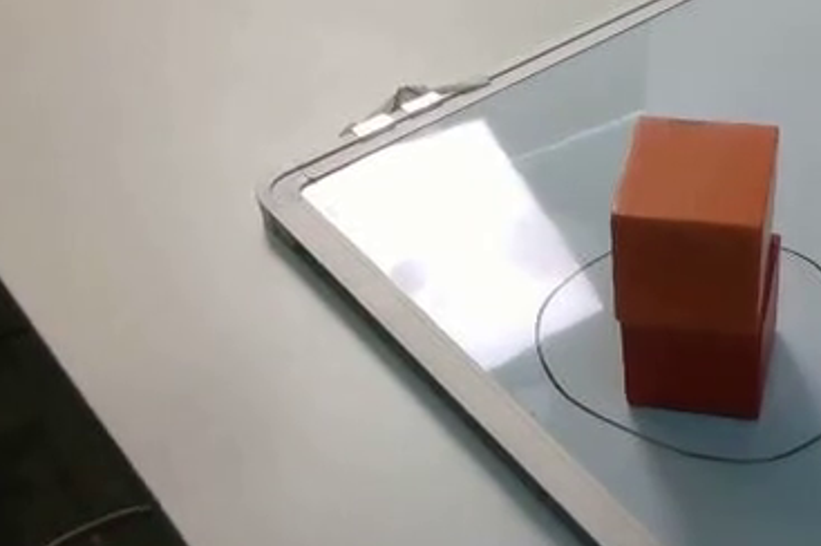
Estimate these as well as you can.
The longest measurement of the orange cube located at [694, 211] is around three inches.
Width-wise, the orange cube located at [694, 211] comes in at two inches.
